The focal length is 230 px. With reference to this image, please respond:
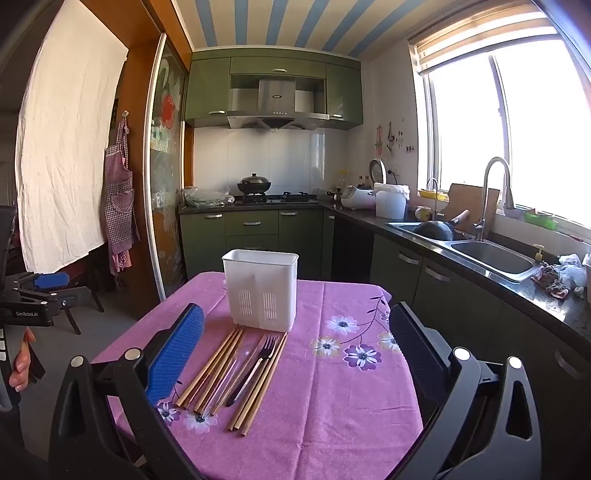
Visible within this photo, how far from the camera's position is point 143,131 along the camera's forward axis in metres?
1.079

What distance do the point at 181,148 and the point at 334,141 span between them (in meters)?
1.681

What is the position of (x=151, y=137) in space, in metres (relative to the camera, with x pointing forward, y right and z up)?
(1.204, -0.961, 0.725)

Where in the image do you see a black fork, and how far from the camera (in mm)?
[255, 365], 359 mm

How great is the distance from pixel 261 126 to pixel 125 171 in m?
1.474

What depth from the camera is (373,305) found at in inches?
21.95

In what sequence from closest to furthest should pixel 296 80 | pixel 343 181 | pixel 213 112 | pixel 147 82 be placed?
1. pixel 147 82
2. pixel 213 112
3. pixel 296 80
4. pixel 343 181

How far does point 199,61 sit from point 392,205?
219.2cm

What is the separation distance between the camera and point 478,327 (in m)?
0.491

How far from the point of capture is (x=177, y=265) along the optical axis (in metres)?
1.778

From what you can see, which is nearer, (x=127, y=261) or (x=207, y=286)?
(x=207, y=286)

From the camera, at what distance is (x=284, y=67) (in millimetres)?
1724

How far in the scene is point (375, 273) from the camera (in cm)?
119.4

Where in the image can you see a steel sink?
[491,258]

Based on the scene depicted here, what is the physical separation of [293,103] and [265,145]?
0.568 m

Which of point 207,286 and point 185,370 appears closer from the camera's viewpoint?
point 185,370

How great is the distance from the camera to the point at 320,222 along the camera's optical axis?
6.767 feet

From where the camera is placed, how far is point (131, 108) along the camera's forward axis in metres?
1.031

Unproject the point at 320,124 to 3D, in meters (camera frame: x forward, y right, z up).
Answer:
(2.095, 0.272, 1.224)

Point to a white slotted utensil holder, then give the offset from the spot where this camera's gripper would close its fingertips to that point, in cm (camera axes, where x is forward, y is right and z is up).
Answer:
(260, 288), offset (30.1, -6.4, -5.0)

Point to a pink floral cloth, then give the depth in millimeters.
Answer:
(332,406), 274 millimeters
